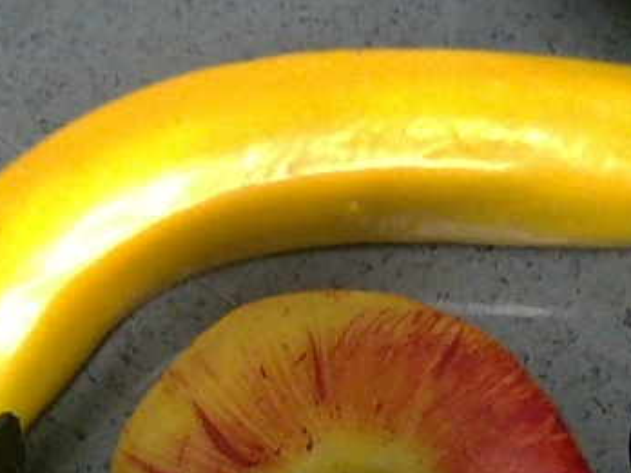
Q1. Estimate the distance between the camera and the spot at pixel <524, 392>. Report lengths in mm. Return JSON.
A1. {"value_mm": 93}

Q2. What's farther from the viewpoint: the spot at pixel <555, 225> or the spot at pixel <87, 31>? Return JSON.
A2. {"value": "spot at pixel <87, 31>"}

Q3. How much more distant from the viewpoint is the spot at pixel <280, 8> than the spot at pixel <95, 385> (mm)? Return JSON.
A3. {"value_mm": 55}

Q4. what depth is the spot at pixel <581, 394> at
Report lengths in mm. Return JSON.
A4. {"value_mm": 151}

Q5. From the camera, how far is the spot at pixel <9, 337> (mm)? Return JSON.
A5. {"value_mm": 130}

Q6. Estimate the distance that separates the spot at pixel <524, 392> and the spot at pixel <87, 31>. Report lengths in mm. Return JSON.
A6. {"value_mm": 169}

Q7. what is distance between the spot at pixel <555, 225> and the spot at pixel <280, 8>
Report lengths in mm. Return JSON.
A7. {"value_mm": 104}

